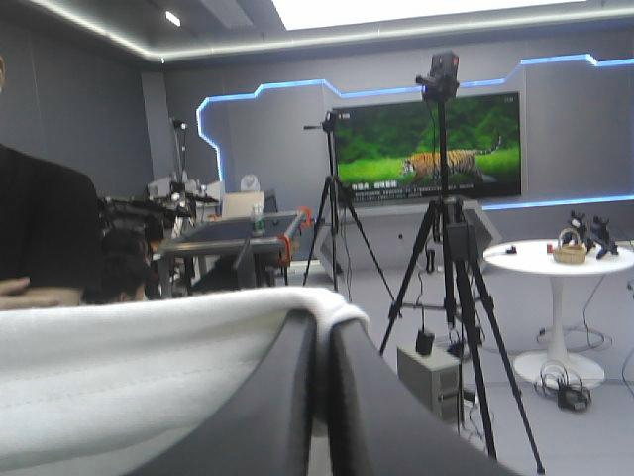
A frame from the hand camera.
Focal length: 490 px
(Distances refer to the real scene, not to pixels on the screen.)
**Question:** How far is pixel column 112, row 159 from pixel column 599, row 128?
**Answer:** The 3D distance between pixel column 112, row 159 and pixel column 599, row 128 comes to 483.7 cm.

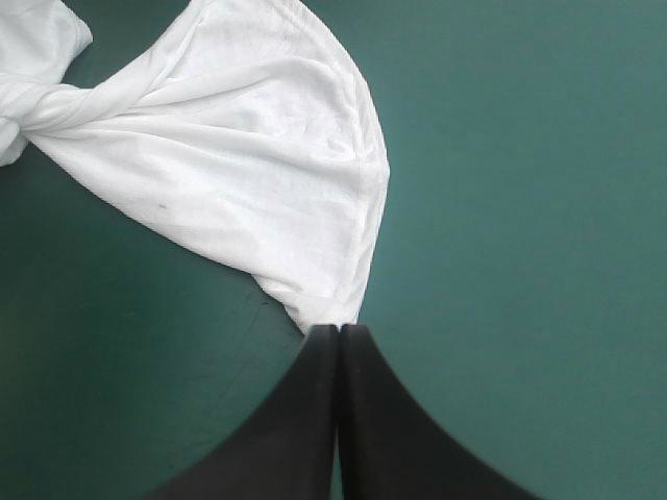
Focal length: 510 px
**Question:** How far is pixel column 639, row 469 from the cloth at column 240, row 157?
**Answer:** The 3D distance between pixel column 639, row 469 and the cloth at column 240, row 157 comes to 37.4 cm.

